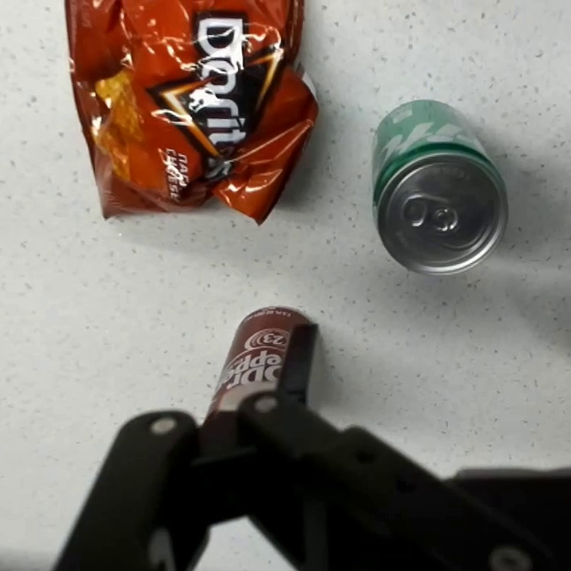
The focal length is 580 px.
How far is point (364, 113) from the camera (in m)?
0.317
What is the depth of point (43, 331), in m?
0.385
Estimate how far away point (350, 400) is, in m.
0.407
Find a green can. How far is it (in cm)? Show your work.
Location: (437, 190)
Edges: (372, 193), (504, 180)
Span in pixels = √((504 − 372)² + (193 − 180)²) = 133 px
Real span ≈ 5.2 cm
Depth = focal length × real span / span in pixels = 580 × 5.2 / 133 = 22.7 cm
